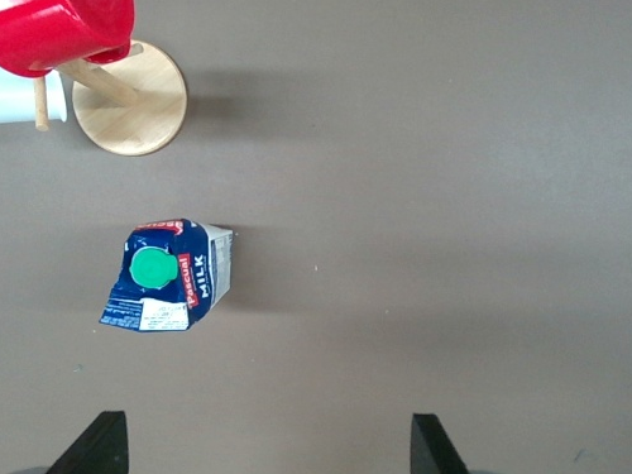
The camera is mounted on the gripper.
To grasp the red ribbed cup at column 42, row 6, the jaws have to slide left.
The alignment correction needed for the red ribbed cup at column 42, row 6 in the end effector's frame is 0.126 m to the left and 0.186 m up.
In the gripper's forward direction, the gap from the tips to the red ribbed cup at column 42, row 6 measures 0.108 m.
